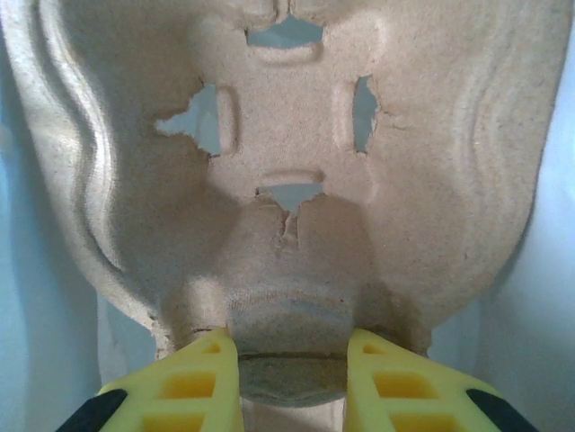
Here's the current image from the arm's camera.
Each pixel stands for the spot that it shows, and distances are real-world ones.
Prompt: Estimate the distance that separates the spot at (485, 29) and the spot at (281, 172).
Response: ~59 mm

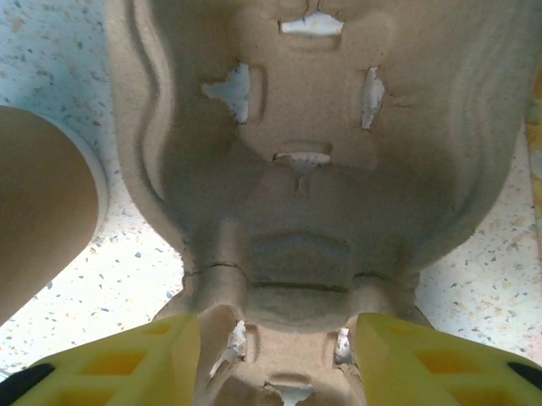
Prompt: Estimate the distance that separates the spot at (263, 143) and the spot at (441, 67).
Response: ~64 mm

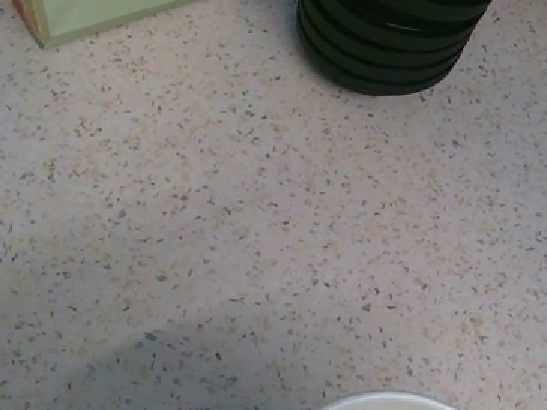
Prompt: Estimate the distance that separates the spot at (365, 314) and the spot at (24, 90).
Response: ~192 mm

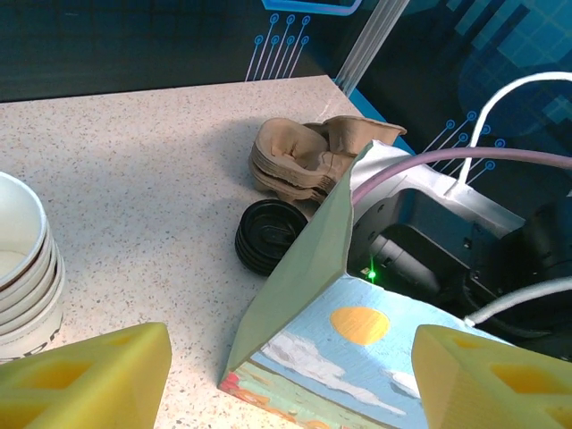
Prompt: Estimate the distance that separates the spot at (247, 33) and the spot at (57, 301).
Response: ~501 mm

